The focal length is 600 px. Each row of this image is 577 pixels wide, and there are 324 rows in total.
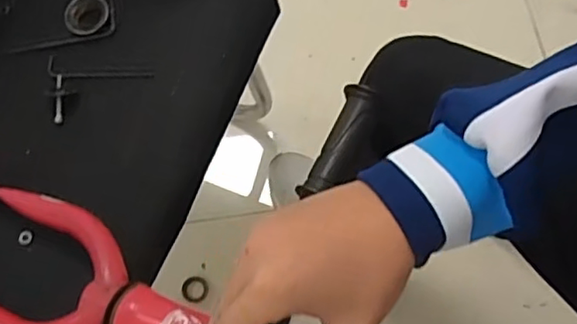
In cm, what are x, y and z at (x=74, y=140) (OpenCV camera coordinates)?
(-20.5, -2.1, 56.9)

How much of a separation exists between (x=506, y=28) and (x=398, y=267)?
3.175 ft

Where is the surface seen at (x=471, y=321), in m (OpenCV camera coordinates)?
(0.294, 0.257, 0.972)

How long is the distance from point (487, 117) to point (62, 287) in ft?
1.242

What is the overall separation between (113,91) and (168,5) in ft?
0.364

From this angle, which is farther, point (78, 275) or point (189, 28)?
point (189, 28)

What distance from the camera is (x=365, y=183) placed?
332mm

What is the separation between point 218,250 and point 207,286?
0.205 ft

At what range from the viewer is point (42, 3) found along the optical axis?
624mm

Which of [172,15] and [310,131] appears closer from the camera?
[172,15]

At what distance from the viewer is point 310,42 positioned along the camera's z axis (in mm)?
1137

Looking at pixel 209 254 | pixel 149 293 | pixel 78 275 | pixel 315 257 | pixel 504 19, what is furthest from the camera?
pixel 504 19

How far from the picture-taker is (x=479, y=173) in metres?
0.311

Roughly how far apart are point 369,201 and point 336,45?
854 mm

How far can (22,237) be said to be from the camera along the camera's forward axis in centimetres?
52.9

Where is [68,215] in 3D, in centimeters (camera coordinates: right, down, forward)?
(-18.4, 4.5, 49.4)

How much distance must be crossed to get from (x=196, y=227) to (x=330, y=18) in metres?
0.474

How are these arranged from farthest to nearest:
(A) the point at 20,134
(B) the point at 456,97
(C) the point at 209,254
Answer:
1. (C) the point at 209,254
2. (A) the point at 20,134
3. (B) the point at 456,97

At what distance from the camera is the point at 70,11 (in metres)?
0.610

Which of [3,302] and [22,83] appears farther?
[22,83]

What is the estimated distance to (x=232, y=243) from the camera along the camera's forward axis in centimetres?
99.4

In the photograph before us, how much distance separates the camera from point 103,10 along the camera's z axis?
2.007 feet

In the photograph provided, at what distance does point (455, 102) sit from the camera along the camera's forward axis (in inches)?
13.67
